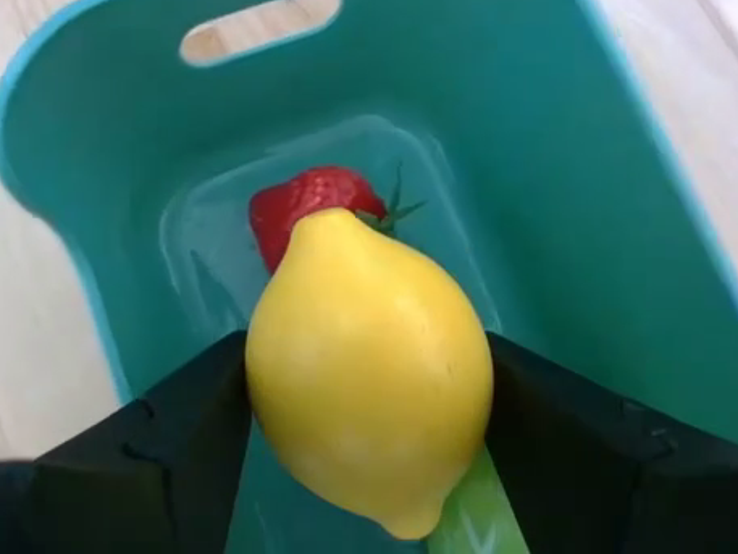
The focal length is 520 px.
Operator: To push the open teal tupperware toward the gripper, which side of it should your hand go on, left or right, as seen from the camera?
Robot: left
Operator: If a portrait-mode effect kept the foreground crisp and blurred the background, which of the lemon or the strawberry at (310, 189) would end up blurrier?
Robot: the strawberry
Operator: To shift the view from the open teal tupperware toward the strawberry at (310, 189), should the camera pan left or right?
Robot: right
